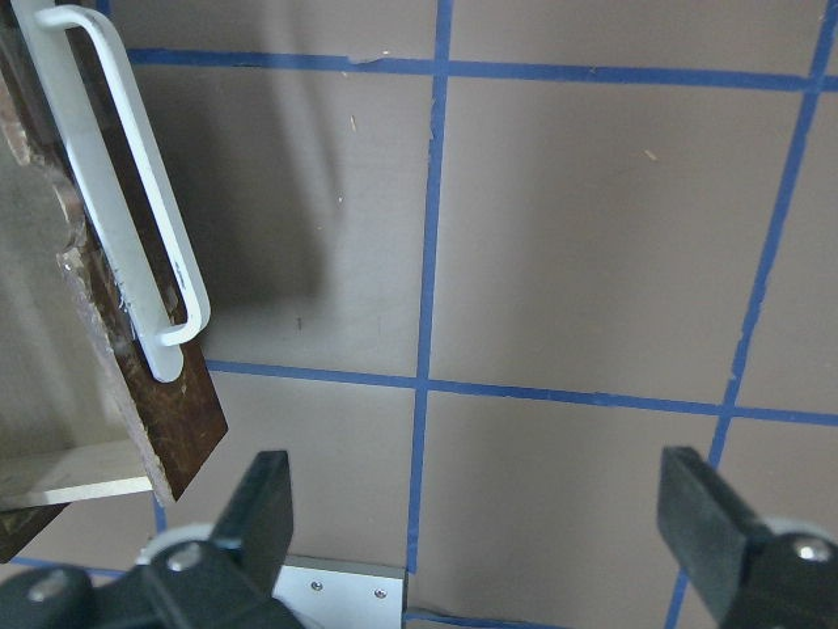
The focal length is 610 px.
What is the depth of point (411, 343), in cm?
48.3
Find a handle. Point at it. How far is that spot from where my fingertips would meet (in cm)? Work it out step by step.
Where the fingertips would meet: at (473, 461), depth: about 15.9 cm
Handle: at (42, 20), depth: about 27.2 cm
Forward = object depth - fingertip depth = 27.2 - 15.9 = 11.3 cm
Right of the fingertips: about -18.4 cm
Down from the fingertips: about -16.9 cm
Total distance = sqrt(forward^2 + right^2 + down^2) = sqrt(11.3^2 + (-18.4)^2 + (-16.9)^2) = 27.4 cm
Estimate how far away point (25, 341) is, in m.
0.375
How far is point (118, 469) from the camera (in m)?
0.361
